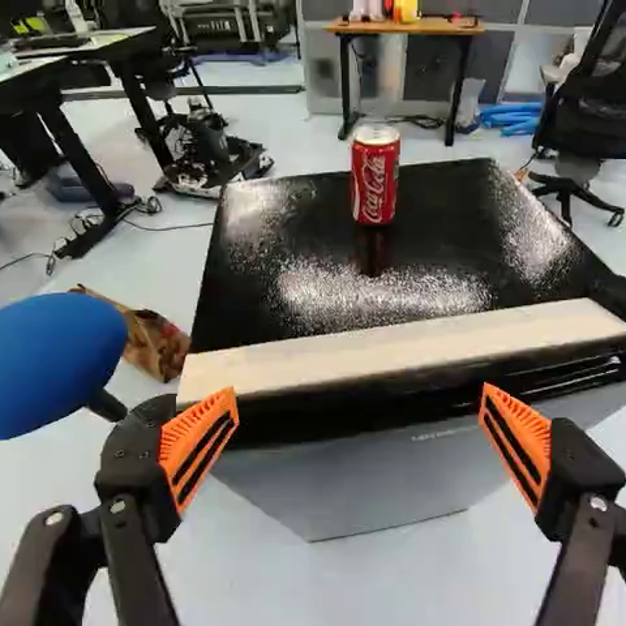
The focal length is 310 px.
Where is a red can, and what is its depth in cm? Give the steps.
Pixel: (376, 146)
Endpoints: (353, 174), (397, 176)
Size in pixels = √((397 − 353)² + (176 − 174)²) = 44 px
Real size ≈ 5.3 cm
Distance from the camera = focal length × real size / size in pixels = 310 × 5.3 / 44 = 37.3 cm
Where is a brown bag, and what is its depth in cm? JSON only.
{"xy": [155, 344], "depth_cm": 102.4}
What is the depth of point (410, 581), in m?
0.791
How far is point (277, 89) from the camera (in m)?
3.453
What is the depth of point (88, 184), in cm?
160.8
